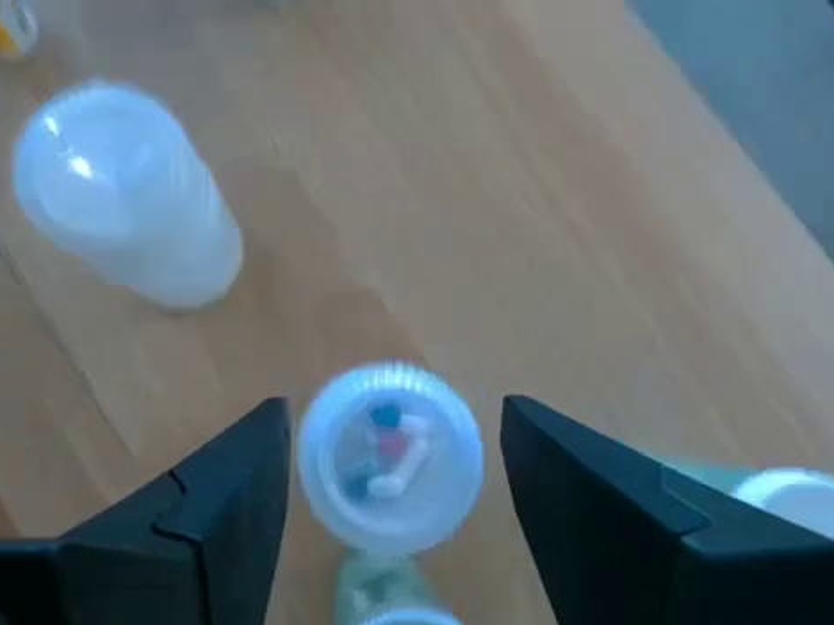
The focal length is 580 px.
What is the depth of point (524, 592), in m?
0.154
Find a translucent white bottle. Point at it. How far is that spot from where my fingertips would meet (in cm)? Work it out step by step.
Where the fingertips would meet: at (407, 419), depth ≈ 10.9 cm
Translucent white bottle: at (134, 196), depth ≈ 10.1 cm
Forward = object depth - fingertip depth = 10.1 - 10.9 = -0.8 cm
Right of the fingertips ≈ -4.9 cm
Down from the fingertips ≈ -4.0 cm
Straight-line distance = √(forward² + right² + down²) = √((-0.8)² + (-4.9)² + (-4.0)²) = 6.4 cm
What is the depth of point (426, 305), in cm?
16.1
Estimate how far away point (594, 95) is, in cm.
17.1
